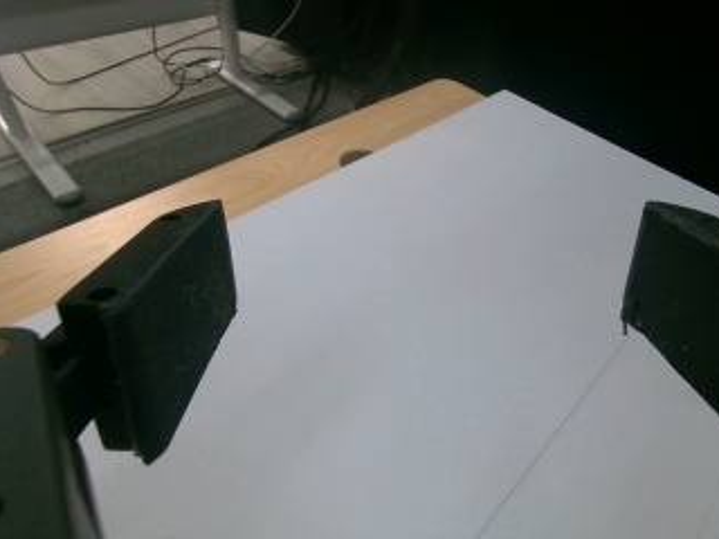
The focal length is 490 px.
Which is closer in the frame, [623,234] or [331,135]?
[623,234]

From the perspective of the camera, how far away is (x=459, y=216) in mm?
451

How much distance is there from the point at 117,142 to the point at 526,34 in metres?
1.321

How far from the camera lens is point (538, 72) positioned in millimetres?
1332

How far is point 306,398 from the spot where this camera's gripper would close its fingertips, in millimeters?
228

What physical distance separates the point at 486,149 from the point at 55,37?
148.9 centimetres

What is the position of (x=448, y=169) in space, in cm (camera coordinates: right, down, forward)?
(9.3, -10.4, 50.2)

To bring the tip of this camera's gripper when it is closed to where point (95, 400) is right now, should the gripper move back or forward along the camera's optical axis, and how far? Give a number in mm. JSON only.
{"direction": "back", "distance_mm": 35}

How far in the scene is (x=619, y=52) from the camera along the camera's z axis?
3.656 ft

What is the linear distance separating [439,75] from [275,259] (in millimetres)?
1396

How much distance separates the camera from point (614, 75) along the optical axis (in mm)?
1147

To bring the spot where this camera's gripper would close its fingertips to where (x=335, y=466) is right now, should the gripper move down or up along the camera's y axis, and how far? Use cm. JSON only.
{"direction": "down", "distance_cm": 11.8}

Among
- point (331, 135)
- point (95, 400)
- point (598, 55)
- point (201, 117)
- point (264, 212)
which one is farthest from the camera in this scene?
point (201, 117)

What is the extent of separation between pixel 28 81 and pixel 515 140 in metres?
1.998

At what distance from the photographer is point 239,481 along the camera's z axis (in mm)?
275

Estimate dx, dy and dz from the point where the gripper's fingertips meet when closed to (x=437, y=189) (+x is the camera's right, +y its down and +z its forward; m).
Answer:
(0.063, -0.074, 0.369)

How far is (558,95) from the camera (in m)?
1.304

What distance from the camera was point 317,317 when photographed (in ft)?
1.174

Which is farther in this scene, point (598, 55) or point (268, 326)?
point (598, 55)

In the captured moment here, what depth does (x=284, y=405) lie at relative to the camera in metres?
0.308

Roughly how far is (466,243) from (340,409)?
0.193m

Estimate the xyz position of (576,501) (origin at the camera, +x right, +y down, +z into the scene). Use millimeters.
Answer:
(127, 137, 275)

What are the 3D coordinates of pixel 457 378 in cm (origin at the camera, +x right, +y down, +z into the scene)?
(6.7, 7.5, 33.0)

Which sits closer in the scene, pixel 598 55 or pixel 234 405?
pixel 234 405

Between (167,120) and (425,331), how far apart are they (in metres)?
1.698

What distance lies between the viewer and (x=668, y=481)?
0.936ft

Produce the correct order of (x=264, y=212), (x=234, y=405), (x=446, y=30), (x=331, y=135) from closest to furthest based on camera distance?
(x=234, y=405) → (x=264, y=212) → (x=331, y=135) → (x=446, y=30)
